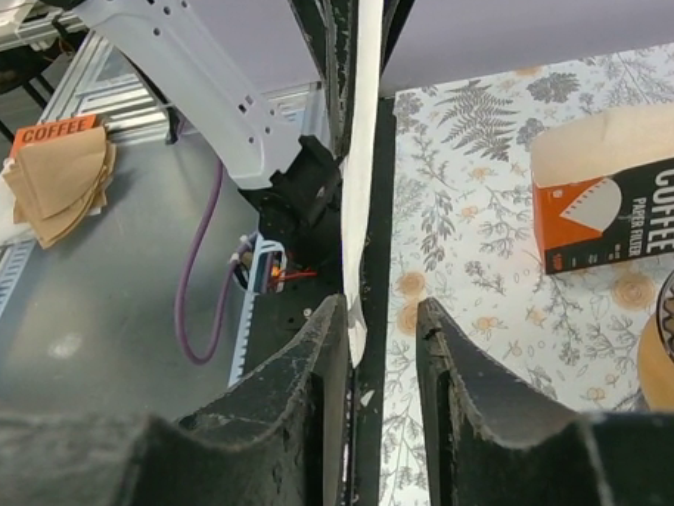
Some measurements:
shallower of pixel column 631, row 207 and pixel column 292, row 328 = pixel column 631, row 207
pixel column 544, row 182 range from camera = 45 centimetres
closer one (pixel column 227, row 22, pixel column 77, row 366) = pixel column 77, row 366
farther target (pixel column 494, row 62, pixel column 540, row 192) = pixel column 494, row 62
